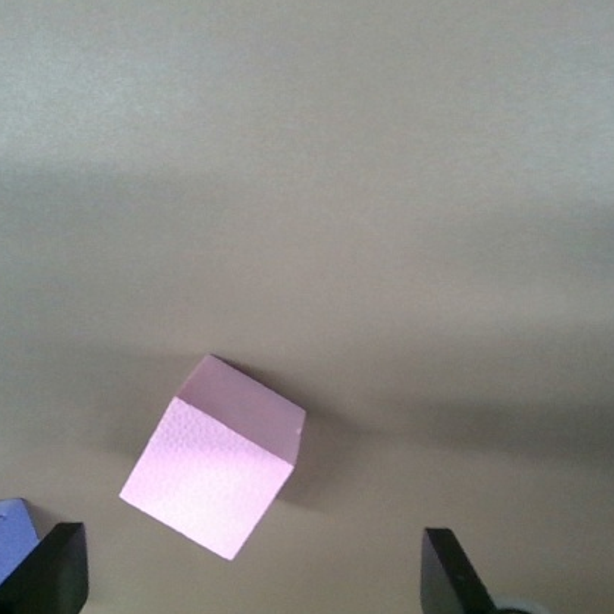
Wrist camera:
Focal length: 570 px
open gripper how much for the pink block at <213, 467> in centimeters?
5.9 cm
